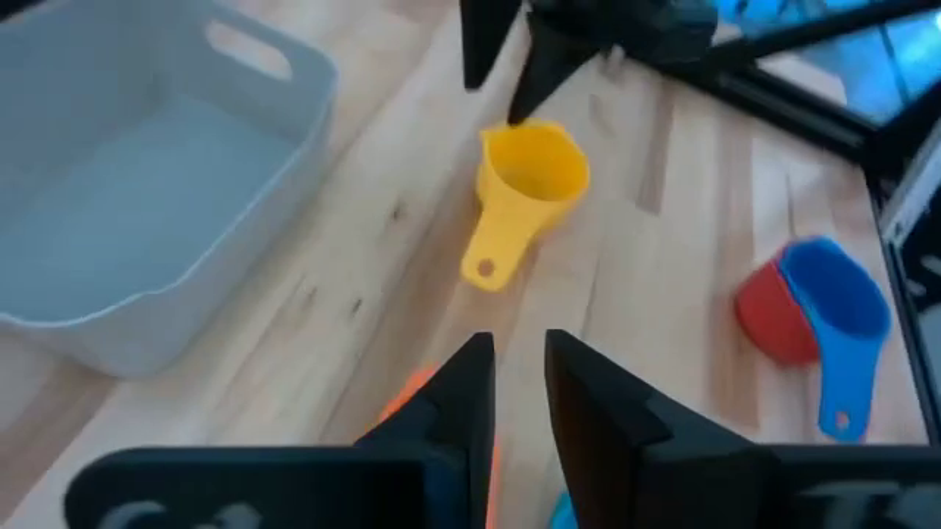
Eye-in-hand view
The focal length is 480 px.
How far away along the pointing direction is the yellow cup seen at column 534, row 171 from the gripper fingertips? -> ~0.269 m
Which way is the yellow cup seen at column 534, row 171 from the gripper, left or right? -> right
